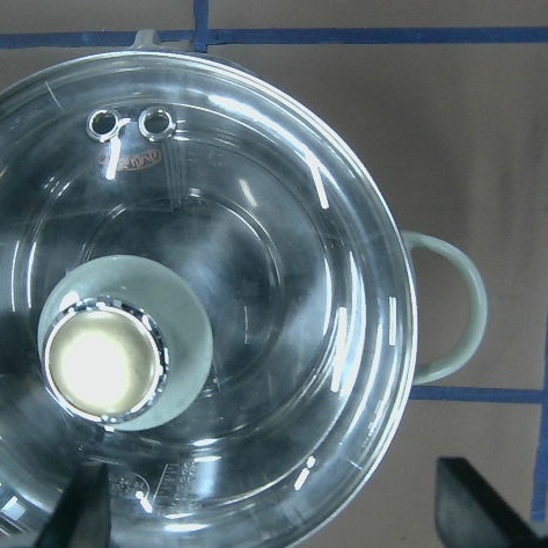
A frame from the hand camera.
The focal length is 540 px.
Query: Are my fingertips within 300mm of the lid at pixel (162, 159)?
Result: yes
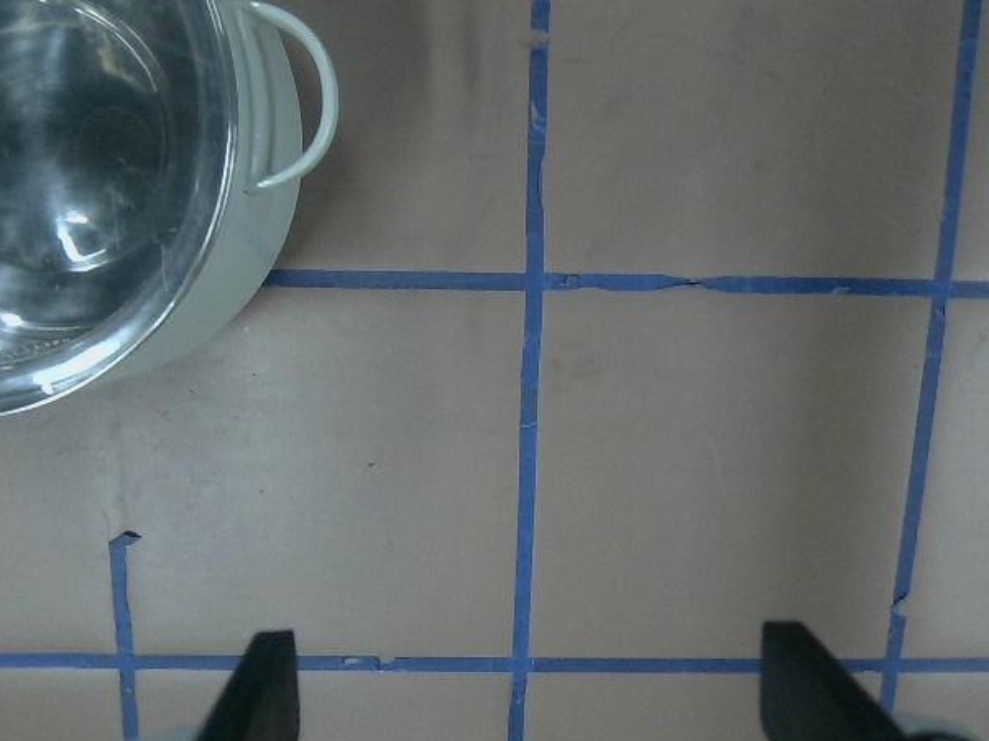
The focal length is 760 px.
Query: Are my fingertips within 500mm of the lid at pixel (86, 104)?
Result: yes
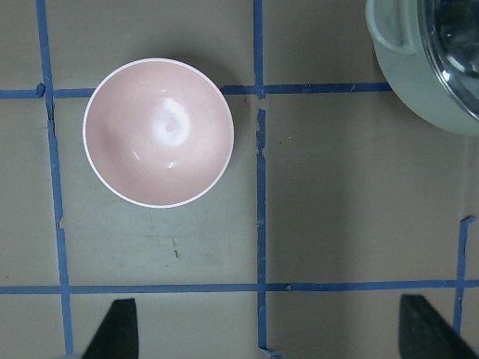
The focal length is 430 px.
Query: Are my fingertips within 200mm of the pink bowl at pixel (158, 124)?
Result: no
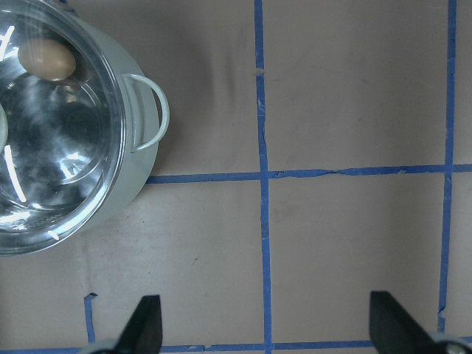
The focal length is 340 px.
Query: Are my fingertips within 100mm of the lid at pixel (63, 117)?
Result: no
